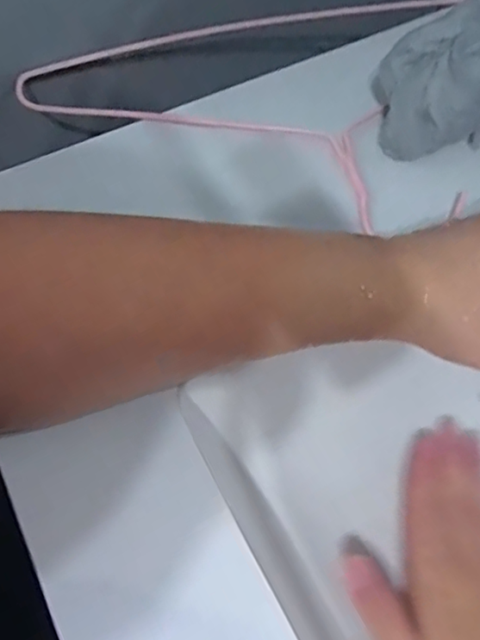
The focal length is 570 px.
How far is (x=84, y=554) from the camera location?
257 millimetres

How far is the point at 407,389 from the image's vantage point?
0.391 metres

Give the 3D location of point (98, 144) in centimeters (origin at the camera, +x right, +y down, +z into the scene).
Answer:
(-9.4, -11.6, 37.7)

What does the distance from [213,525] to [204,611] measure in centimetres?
3.8

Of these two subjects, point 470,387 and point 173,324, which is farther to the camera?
point 470,387

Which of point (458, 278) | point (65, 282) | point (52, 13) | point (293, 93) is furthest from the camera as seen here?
point (293, 93)

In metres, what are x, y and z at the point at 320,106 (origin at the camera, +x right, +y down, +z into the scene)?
(0.061, -0.164, 0.444)

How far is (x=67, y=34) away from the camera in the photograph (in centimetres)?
42.0

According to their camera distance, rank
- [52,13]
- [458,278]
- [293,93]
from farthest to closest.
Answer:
[293,93]
[52,13]
[458,278]

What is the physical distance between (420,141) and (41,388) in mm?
265

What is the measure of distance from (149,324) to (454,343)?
141 millimetres

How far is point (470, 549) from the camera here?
0.341 meters

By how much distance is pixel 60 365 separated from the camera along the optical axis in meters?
0.247

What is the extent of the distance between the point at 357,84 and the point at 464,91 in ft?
0.397

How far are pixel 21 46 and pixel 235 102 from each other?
0.155 metres

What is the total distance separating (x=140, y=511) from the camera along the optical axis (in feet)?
0.879

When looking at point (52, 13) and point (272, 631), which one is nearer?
point (272, 631)

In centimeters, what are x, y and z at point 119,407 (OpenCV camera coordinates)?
(-6.2, 4.6, 28.9)

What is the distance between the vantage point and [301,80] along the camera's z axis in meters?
0.427

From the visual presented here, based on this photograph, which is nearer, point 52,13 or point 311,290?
point 311,290

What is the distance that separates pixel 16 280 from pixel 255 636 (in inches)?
7.44

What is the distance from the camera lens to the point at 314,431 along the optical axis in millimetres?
355

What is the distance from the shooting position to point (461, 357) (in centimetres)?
26.8
